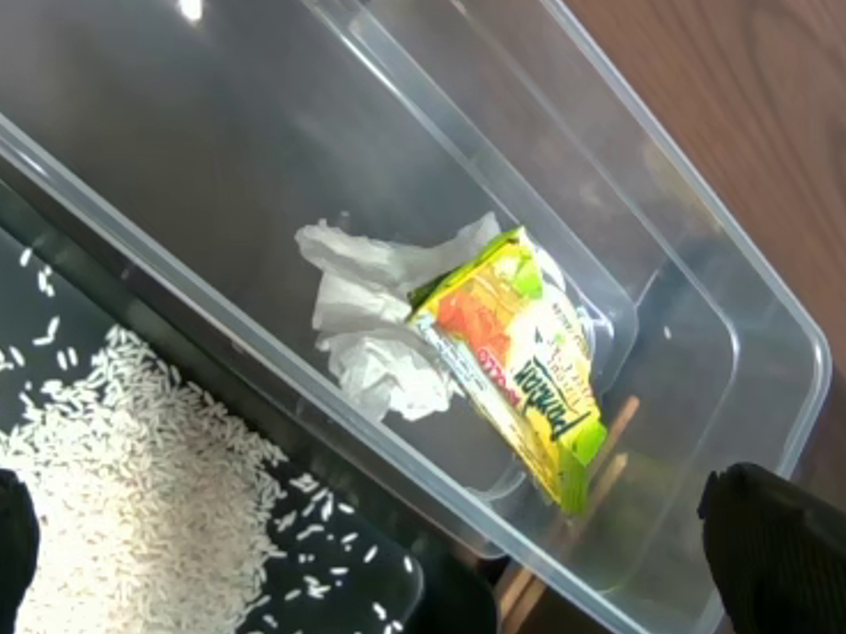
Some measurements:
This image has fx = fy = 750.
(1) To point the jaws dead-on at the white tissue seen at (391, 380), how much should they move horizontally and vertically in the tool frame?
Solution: right by 0.4 inches; down by 3.5 inches
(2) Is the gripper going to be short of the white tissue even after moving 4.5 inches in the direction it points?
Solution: yes
